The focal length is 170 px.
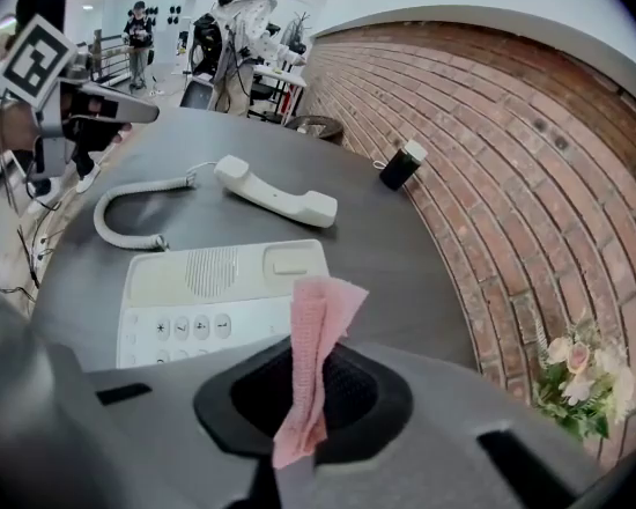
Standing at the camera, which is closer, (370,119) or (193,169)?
(193,169)

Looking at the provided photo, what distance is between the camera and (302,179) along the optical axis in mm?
349

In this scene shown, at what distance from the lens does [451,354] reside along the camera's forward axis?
291 mm

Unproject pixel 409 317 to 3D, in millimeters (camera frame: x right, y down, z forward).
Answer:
(166, 114, 289)

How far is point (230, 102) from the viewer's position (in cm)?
89.1

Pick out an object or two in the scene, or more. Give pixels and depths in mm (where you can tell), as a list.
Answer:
- black cup (402, 167): 465 mm
- pink cloth (313, 347): 85 mm
- coiled cord (100, 215)

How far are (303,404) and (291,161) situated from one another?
0.421m

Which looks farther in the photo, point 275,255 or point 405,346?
point 405,346

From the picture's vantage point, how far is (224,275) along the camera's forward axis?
0.146 meters

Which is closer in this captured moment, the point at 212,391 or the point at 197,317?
the point at 212,391

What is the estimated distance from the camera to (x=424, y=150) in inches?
16.84

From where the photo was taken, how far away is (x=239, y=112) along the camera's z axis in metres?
0.968

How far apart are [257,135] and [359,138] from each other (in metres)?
0.715

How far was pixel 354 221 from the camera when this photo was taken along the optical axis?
35.1 cm

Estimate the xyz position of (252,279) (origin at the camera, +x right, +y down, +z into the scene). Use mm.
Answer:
(-59, 23, 151)

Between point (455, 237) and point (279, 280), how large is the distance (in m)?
0.510

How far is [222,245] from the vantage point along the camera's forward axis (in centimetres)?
20.7

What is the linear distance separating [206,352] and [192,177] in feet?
0.805
